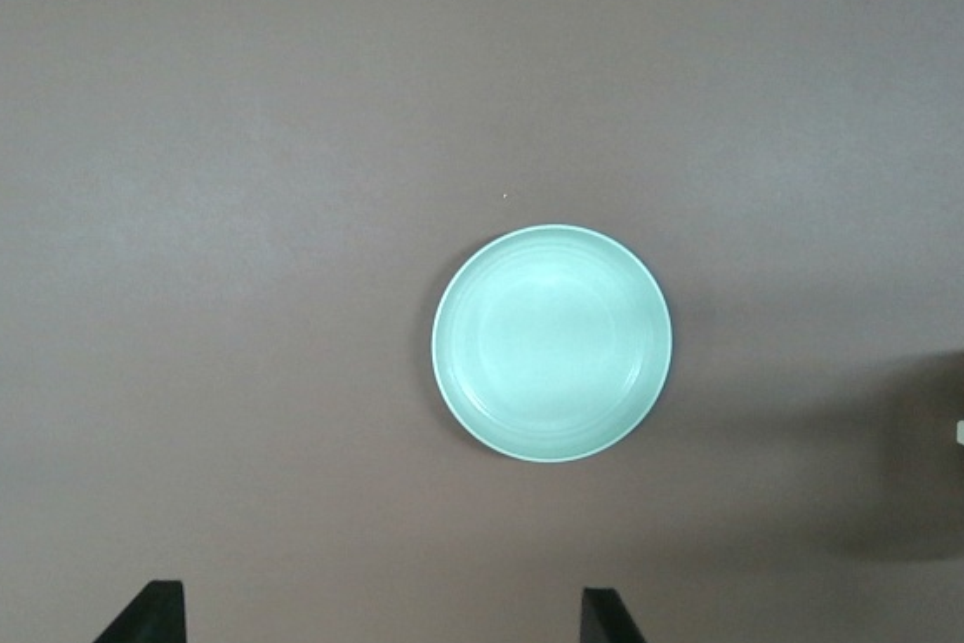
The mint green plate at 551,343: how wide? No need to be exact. Roughly 18 centimeters.
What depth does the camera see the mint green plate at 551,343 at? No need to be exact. Roughly 54 centimeters.
